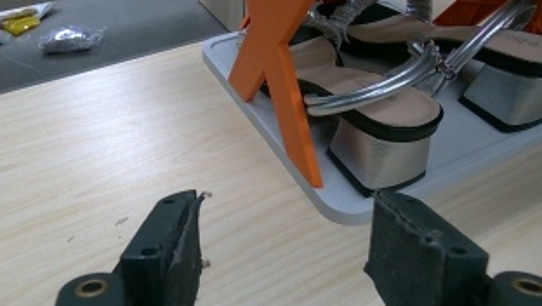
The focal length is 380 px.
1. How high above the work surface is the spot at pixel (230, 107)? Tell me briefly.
Measured up from the work surface, the spot at pixel (230, 107) is at 0.0 cm.
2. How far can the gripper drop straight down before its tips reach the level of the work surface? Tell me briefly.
The tool tip's height over the work surface is 10.8 cm.
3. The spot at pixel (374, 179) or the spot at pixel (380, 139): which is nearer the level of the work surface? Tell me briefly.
The one that's lower is the spot at pixel (374, 179).
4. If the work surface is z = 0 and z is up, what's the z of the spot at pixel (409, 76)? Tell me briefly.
The spot at pixel (409, 76) is 9.6 cm above the work surface.
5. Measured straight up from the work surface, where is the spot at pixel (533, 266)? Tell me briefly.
Measured up from the work surface, the spot at pixel (533, 266) is at 0.0 cm.
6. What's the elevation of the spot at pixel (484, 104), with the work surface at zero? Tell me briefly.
The spot at pixel (484, 104) is 2.2 cm above the work surface.
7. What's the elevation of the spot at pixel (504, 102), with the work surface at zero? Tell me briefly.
Measured up from the work surface, the spot at pixel (504, 102) is at 3.3 cm.
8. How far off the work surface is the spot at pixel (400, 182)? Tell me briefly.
Relative to the work surface, the height of the spot at pixel (400, 182) is 2.0 cm.
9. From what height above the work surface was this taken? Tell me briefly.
The camera is 19.8 cm above the work surface.
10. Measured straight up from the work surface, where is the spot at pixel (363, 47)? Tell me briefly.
Relative to the work surface, the height of the spot at pixel (363, 47) is 2.0 cm.
